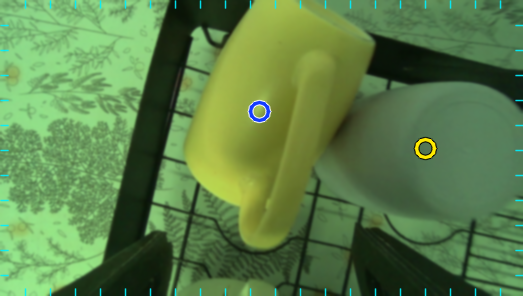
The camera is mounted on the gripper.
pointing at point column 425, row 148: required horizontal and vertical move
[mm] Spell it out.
right by fifty-nine millimetres and up by thirty millimetres

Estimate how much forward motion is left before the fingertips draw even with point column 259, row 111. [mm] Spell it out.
forty-three millimetres

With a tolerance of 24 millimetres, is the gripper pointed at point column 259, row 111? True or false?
false

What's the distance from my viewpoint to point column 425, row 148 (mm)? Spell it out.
ninety-nine millimetres

